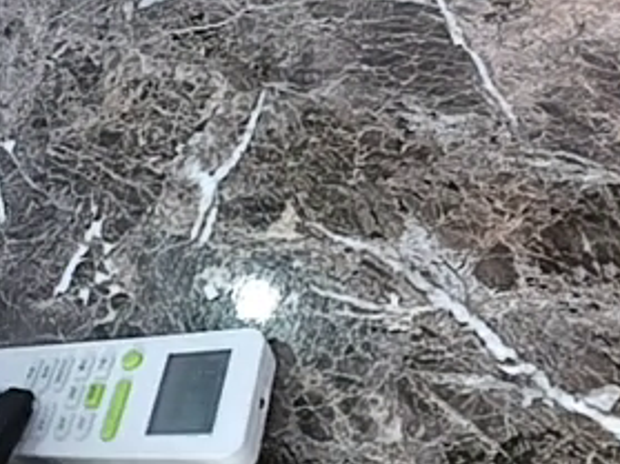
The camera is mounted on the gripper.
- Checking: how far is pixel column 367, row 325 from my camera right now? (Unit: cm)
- 27.8 centimeters, roughly.
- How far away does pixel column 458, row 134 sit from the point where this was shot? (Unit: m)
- Approximately 0.287 meters.
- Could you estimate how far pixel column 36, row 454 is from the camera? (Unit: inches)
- Its depth is about 10.6 inches.
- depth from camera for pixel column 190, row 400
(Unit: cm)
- I'd say 26.4 centimeters.
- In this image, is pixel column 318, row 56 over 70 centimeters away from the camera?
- no
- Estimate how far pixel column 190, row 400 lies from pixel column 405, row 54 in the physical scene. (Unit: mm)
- Looks like 160 millimeters.
